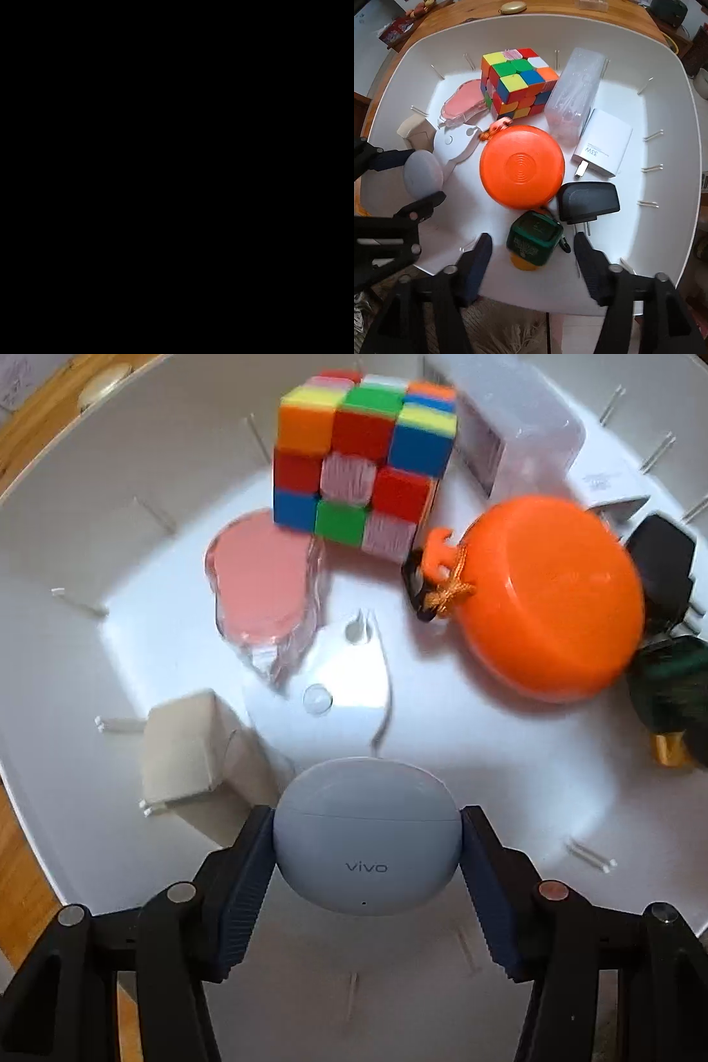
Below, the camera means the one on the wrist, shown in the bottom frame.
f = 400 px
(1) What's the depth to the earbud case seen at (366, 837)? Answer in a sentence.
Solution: The picture puts the earbud case seen at (366, 837) at a depth of 9.5 centimetres.
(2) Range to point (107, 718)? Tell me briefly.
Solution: The distance from the camera to point (107, 718) is 13.7 centimetres.
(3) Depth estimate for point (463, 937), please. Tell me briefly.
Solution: Point (463, 937) is at a depth of 13.1 centimetres.
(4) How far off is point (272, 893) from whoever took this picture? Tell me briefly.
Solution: Looking through the camera, point (272, 893) is about 14.9 centimetres away.
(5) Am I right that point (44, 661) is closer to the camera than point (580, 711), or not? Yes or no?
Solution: Yes
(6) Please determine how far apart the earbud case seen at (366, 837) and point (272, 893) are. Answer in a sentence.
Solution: The estimated distance from point (272, 893) to the earbud case seen at (366, 837) is 8.0 centimetres.
